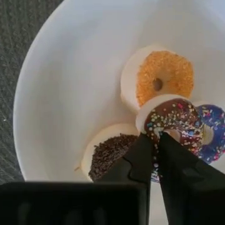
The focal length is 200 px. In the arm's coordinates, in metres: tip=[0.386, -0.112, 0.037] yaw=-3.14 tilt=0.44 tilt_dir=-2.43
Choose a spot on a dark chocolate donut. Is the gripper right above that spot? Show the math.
Dark chocolate donut: pixel (108, 153)
Going straight down, the gripper lands at: (128, 133)
Offset right in the picture ≈ -0.018 m
Offset up in the picture ≈ -0.008 m
Picture right, in the arm's axes = (cos(yaw), sin(yaw)) = (cos(-3.14), sin(-3.14)) = (-1.000, -0.002)
Picture up, in the arm's axes = (-sin(yaw), cos(yaw)) = (0.002, -1.000)
Move = offset right * picture right + offset up * picture up = -0.018 * (-1.000, -0.002) + (-0.008) * (0.002, -1.000) = (0.018, 0.008) m
New position = tip + move = (0.386, -0.112) + (0.018, 0.008) = (0.404, -0.104) m
Distance to move = sqrt(0.018^2 + 0.008^2) = 0.01970 m
Lined up (within 0.02 m)? 0.01970 < 0.02, so yes
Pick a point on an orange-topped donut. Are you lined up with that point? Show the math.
Orange-topped donut: pixel (163, 77)
Going straight down, the gripper lands at: (128, 133)
Offset right in the picture ≈ 0.016 m
Offset up in the picture ≈ 0.039 m
Picture right, in the arm's axes = (cos(yaw), sin(yaw)) = (cos(-3.14), sin(-3.14)) = (-1.000, -0.002)
Picture up, in the arm's axes = (-sin(yaw), cos(yaw)) = (0.002, -1.000)
Move = offset right * picture right + offset up * picture up = 0.016 * (-1.000, -0.002) + 0.039 * (0.002, -1.000) = (-0.016, -0.039) m
New position = tip + move = (0.386, -0.112) + (-0.016, -0.039) = (0.370, -0.151) m
Distance to move = sqrt((-0.016)^2 + (-0.039)^2) = 0.042 m
Lined up (within 0.02 m)? 0.042 >= 0.02, so no
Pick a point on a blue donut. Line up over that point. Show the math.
Blue donut: pixel (215, 132)
Going straight down, the gripper lands at: (128, 133)
Offset right in the picture ≈ 0.061 m
Offset up in the picture ≈ 0.001 m
Picture right, in the arm's axes = (cos(yaw), sin(yaw)) = (cos(-3.14), sin(-3.14)) = (-1.000, -0.002)
Picture up, in the arm's axes = (-sin(yaw), cos(yaw)) = (0.002, -1.000)
Move = offset right * picture right + offset up * picture up = 0.061 * (-1.000, -0.002) + 0.001 * (0.002, -1.000) = (-0.061, -0.001) m
New position = tip + move = (0.386, -0.112) + (-0.061, -0.001) = (0.325, -0.113) m
Distance to move = sqrt((-0.061)^2 + (-0.001)^2) = 0.061 m
Lined up already (within 0.02 m)? 0.061 >= 0.02, so no
